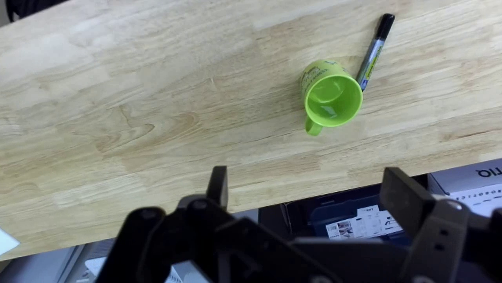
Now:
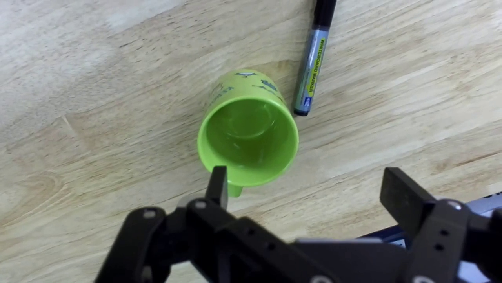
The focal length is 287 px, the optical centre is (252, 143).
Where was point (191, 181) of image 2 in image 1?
[278, 128]
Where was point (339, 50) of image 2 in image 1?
[389, 52]
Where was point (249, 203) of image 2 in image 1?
[312, 148]
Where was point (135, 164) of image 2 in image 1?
[245, 113]
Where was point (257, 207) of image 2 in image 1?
[316, 151]
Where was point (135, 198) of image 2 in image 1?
[239, 136]
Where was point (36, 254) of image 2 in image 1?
[167, 167]
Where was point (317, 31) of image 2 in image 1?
[377, 40]
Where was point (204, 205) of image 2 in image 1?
on the gripper
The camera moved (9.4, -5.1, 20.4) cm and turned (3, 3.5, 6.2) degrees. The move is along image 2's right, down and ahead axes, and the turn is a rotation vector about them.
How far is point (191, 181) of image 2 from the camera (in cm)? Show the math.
In image 1: (278, 128)
Lens distortion: small
With the camera's turn undone = (278, 128) rotated by (-3, -3.5, -6.2) degrees = (259, 141)
Shift in x = 259 - 191 = 68 px
Pixels from centre = 259 - 252 = 7 px
Depth = (focal length * move right - pixels from centre * move ahead) / shift = (287 * 9.4 - 7 * 20.4) / 68 = (2697.8 - 142.8) / 68 = 2555 / 68 = 37.6 cm
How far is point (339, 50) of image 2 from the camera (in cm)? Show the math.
In image 1: (389, 52)
Lens distortion: small
With the camera's turn undone = (389, 52) rotated by (-3, -3.5, -6.2) degrees = (357, 58)
Shift in x = 357 - 339 = 18 px
Pixels from centre = 357 - 252 = 105 px
Depth = (focal length * move right - pixels from centre * move ahead) / shift = (287 * 9.4 - 105 * 20.4) / 18 = (2697.8 - 2142) / 18 = 555.8 / 18 = 30.9 cm
